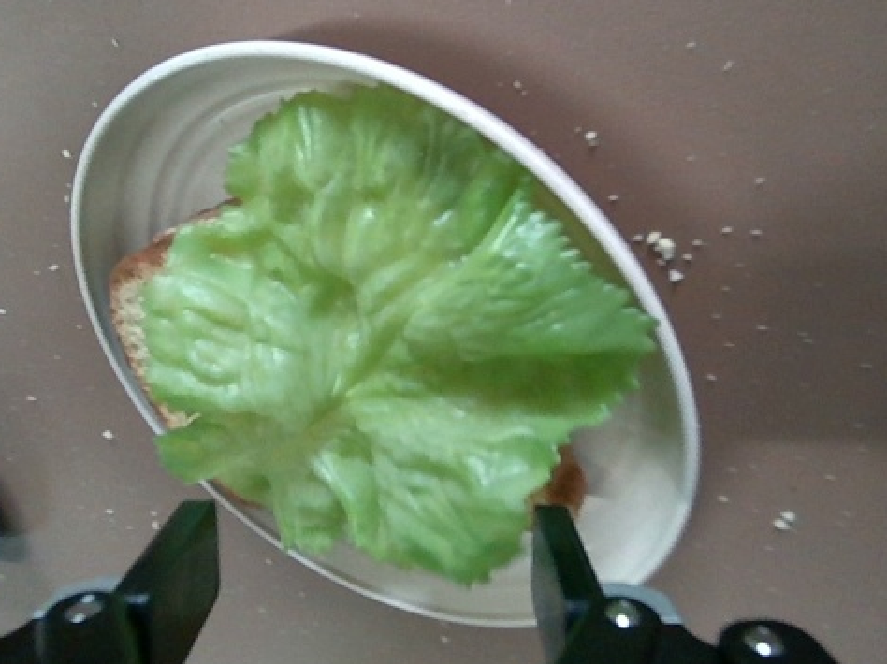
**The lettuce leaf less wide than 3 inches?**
no

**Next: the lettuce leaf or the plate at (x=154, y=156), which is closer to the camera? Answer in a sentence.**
Comparing the lettuce leaf and the plate at (x=154, y=156), the smaller distance from the camera belongs to the lettuce leaf.

